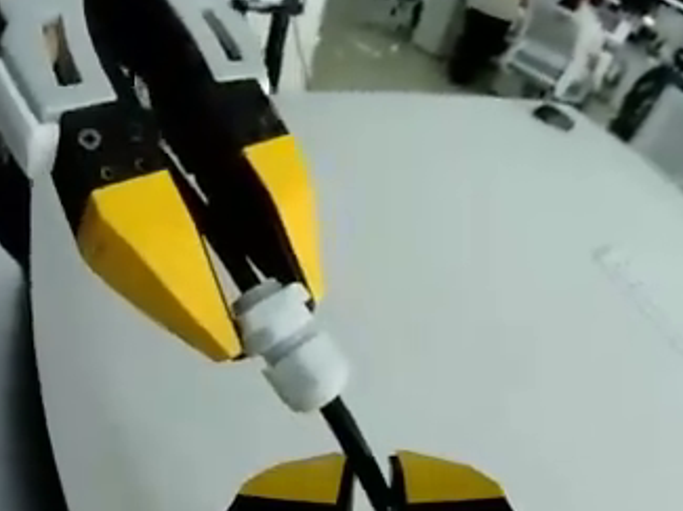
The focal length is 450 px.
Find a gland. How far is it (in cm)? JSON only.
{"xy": [280, 337], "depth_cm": 10.2}
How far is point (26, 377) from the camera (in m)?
0.231
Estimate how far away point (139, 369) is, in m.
0.255
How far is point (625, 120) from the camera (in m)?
2.176
